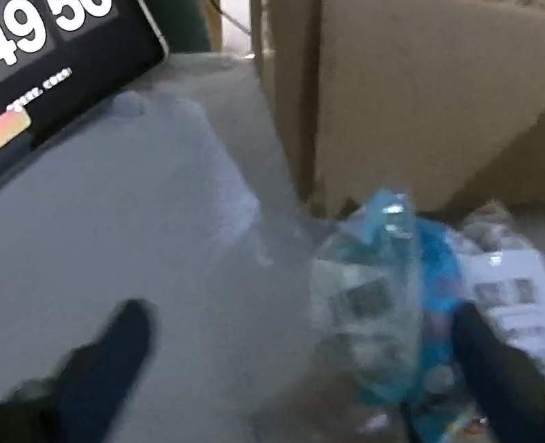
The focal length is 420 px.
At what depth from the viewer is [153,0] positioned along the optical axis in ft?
1.15

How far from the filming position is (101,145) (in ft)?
0.92

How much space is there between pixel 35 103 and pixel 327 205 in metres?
0.23

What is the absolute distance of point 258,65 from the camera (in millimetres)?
348

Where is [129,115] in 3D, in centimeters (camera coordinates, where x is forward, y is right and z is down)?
(30.8, -11.3, -8.2)

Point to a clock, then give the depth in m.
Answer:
(9, 43), 0.241 m

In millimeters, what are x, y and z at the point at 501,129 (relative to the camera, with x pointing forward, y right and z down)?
(188, 117, -46)

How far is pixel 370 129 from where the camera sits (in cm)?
17.9

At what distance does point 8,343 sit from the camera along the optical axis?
0.17 meters

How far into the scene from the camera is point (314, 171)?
0.624 feet

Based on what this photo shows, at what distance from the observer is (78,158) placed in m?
0.27

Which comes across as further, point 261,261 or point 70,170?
point 70,170

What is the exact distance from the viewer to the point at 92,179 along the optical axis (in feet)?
0.84

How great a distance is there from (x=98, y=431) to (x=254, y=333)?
115 millimetres

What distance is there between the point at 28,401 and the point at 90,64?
0.29m

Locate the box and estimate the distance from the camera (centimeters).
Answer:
[437, 84], 17.2 centimeters

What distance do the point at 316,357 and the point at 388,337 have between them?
7.4 centimetres

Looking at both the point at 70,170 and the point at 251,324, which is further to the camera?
the point at 70,170

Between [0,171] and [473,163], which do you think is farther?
[0,171]
